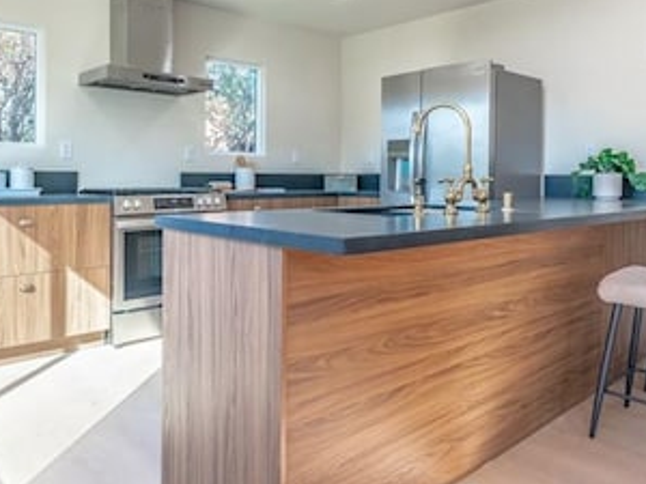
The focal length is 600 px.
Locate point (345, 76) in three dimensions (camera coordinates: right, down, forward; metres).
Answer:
(0.21, -1.52, 5.36)

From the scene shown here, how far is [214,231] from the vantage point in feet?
5.06

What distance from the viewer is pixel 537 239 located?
229 cm

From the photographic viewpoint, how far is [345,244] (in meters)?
1.22

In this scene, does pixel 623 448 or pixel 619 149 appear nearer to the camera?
pixel 623 448

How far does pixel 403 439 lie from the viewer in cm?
180

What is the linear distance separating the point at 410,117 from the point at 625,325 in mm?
1895

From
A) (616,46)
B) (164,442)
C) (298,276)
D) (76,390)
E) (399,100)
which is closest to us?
(298,276)

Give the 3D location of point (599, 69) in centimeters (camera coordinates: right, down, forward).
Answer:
(174, -108, 362)

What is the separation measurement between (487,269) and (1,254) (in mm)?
2441

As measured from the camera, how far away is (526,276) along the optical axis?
7.38 feet

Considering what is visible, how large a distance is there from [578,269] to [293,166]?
299 centimetres

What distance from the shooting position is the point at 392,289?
5.57 ft

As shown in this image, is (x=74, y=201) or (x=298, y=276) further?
(x=74, y=201)

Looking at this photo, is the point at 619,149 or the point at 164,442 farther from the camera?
the point at 619,149

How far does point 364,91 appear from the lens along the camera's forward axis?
5198mm

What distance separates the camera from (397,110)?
13.8 ft

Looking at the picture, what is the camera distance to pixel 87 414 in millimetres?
2631

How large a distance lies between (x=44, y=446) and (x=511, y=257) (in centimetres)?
182

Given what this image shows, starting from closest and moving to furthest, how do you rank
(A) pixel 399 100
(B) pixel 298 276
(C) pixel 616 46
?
(B) pixel 298 276, (C) pixel 616 46, (A) pixel 399 100

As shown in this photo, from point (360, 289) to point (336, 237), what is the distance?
383 mm

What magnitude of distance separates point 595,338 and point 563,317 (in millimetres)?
376

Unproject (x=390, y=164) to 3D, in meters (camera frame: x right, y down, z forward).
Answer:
(0.49, -0.57, 4.27)
